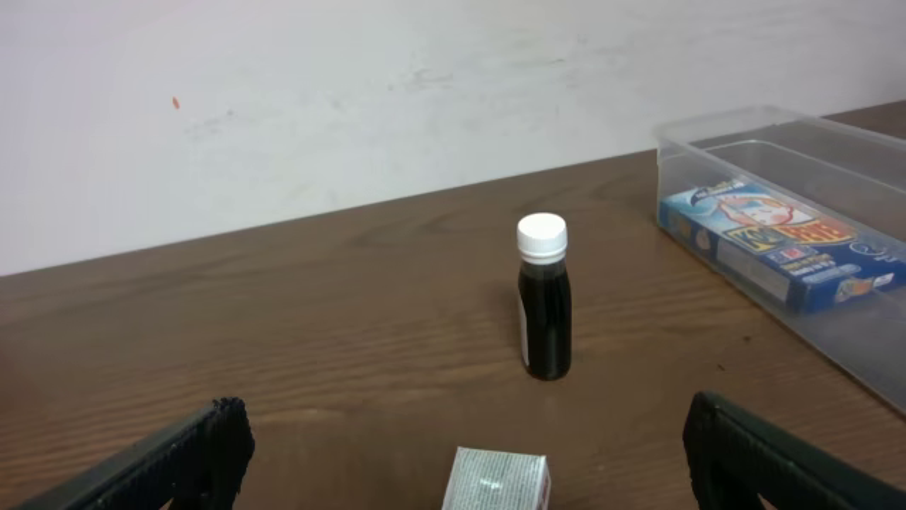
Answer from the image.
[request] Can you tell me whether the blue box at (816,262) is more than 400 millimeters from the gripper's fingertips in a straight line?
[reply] no
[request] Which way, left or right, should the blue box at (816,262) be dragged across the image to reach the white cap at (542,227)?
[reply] left
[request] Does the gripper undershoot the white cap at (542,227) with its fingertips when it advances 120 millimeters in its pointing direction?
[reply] yes
